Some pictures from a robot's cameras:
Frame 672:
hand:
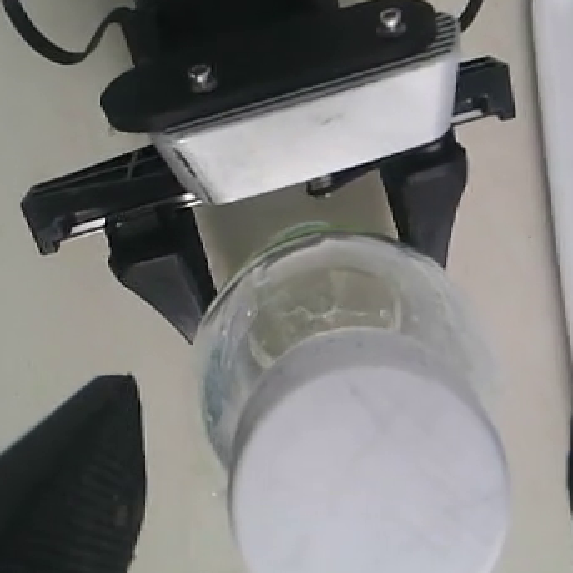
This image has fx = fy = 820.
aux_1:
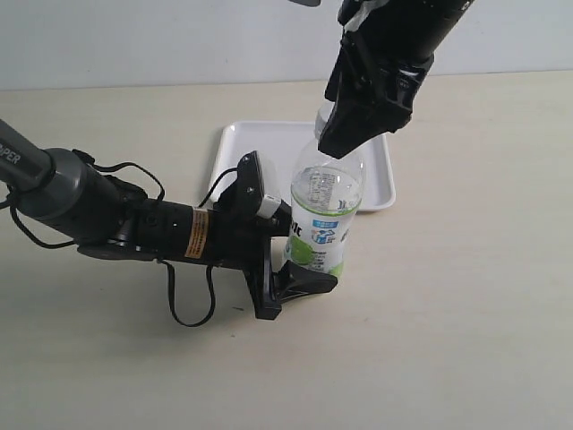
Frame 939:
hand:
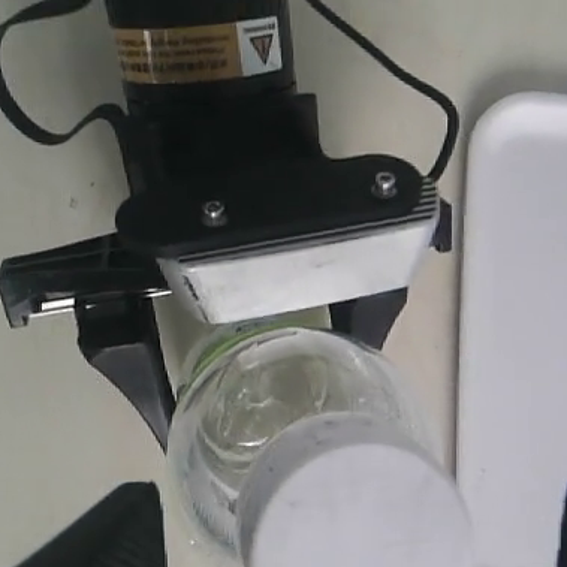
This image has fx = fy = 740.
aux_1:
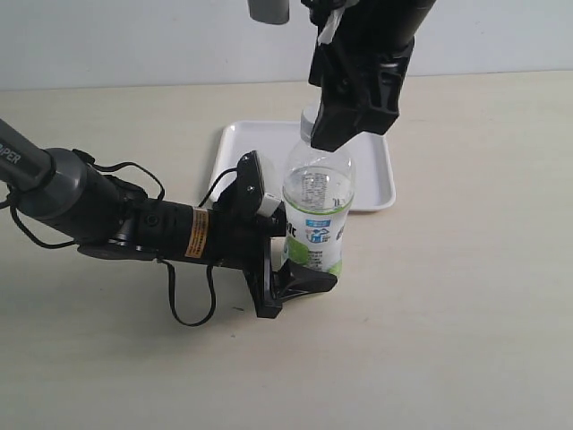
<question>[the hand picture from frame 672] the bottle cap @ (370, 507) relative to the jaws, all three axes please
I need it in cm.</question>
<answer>right: 0.1 centimeters, down: 0.3 centimeters and back: 1.2 centimeters</answer>
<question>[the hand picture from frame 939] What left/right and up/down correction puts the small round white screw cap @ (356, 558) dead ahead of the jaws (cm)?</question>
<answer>left: 0.2 centimeters and down: 0.3 centimeters</answer>
